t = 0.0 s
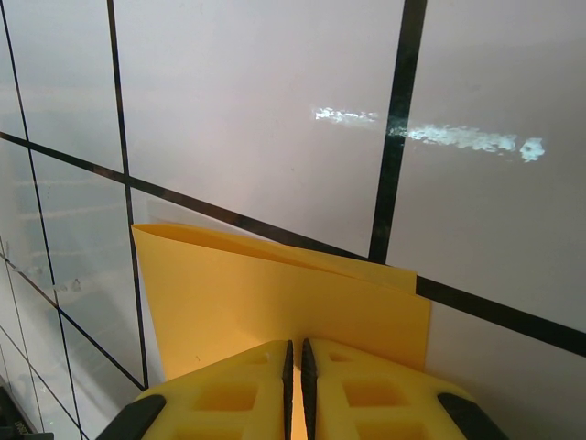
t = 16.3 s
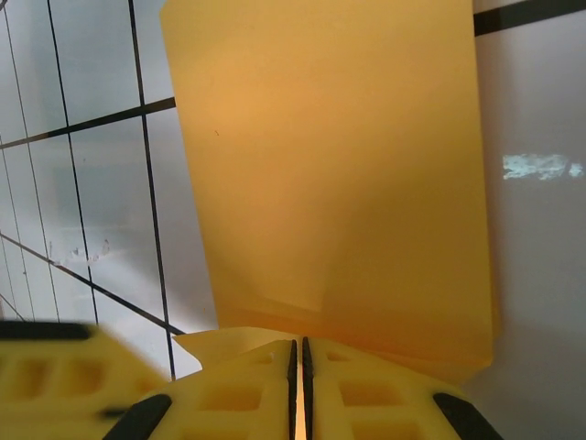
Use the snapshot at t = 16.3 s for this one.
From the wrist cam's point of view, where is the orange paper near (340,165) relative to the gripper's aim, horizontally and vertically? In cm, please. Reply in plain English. To point right at the orange paper near (340,165), I need to shift 0.9 cm to the right and 4.6 cm up.
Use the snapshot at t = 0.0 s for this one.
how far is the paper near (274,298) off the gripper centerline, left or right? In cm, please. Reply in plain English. Centering the tool tip on the paper near (274,298) calls for a sideways translation of 0.7 cm to the left.
